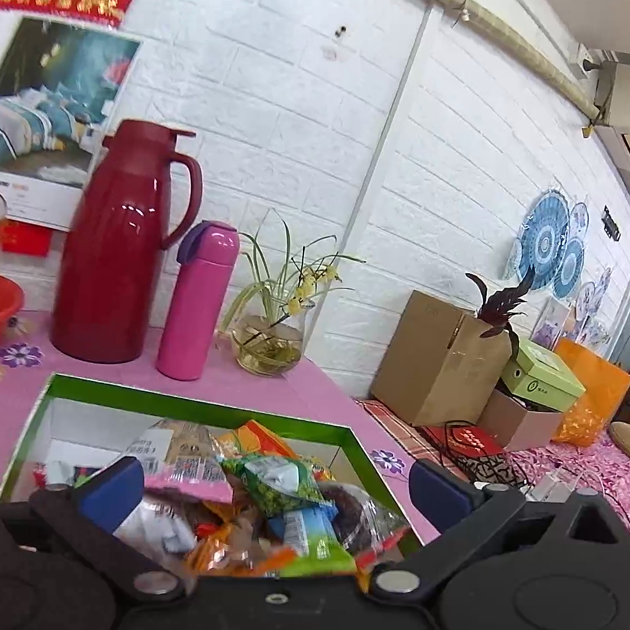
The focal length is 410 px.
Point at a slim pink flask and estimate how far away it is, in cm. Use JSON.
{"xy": [210, 248], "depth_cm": 44.7}
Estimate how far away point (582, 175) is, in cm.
90.8
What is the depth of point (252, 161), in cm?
56.6
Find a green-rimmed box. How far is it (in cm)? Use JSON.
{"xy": [85, 422], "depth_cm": 32.1}
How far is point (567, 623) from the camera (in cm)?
4.0
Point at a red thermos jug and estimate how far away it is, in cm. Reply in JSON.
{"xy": [118, 238], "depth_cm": 43.7}
